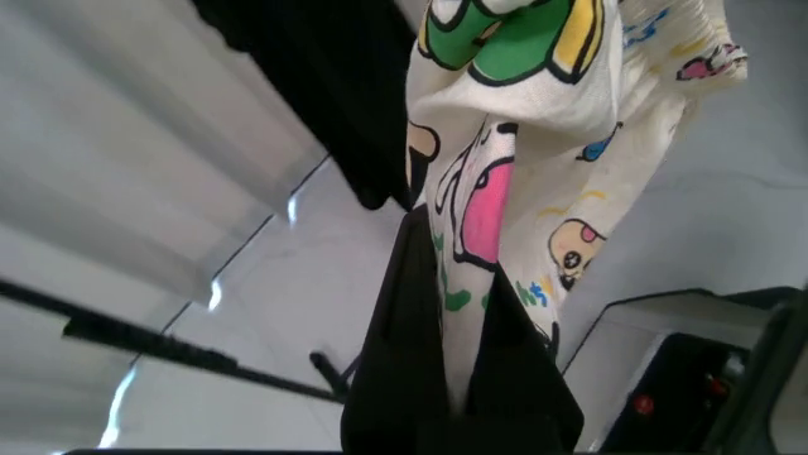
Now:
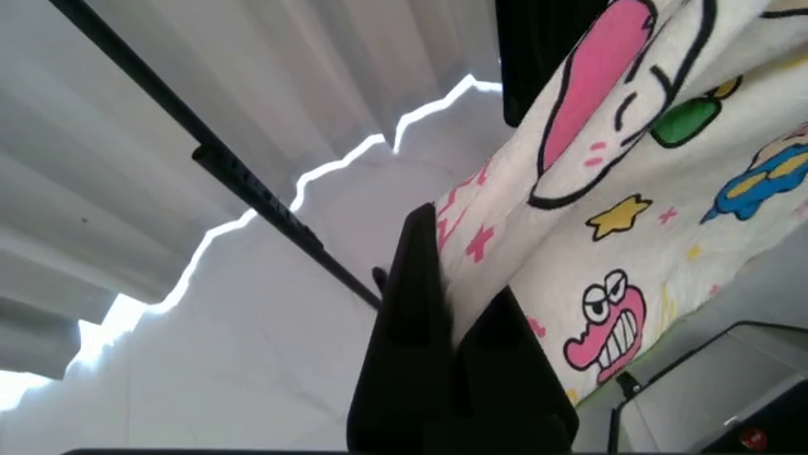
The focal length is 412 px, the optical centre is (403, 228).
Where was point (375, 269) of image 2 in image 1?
[313, 355]
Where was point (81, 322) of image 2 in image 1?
out of view
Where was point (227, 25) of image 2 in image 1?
[97, 175]
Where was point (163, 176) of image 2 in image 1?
hidden
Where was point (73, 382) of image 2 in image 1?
out of view
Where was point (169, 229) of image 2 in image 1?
[96, 383]
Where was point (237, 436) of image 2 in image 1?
out of view
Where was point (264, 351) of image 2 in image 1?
out of view
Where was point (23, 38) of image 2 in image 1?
out of view
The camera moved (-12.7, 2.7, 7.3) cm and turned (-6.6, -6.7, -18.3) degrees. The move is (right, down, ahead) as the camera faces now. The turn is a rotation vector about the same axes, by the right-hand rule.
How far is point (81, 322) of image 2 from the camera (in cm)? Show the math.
Same point in image 1: out of view, so can't triangulate
Depth by eye ≈ 134.3 cm
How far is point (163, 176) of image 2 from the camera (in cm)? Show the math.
Same point in image 1: hidden, so can't triangulate
Depth by eye ≈ 124.7 cm
